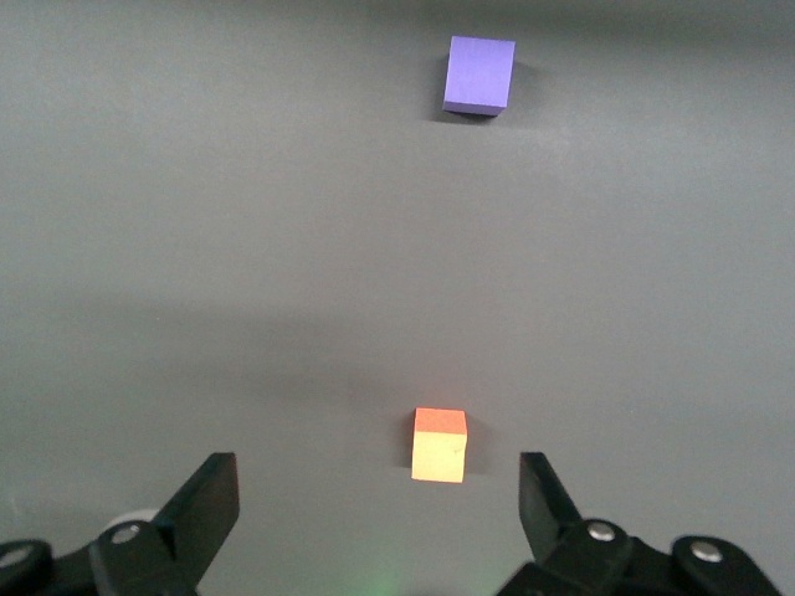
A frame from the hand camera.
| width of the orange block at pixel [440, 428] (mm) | 58 |
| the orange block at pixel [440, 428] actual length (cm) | 8.2 |
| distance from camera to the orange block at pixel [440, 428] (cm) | 56.0 |
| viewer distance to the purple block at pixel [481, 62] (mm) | 466 |
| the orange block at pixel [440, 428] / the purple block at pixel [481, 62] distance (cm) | 39.5 |
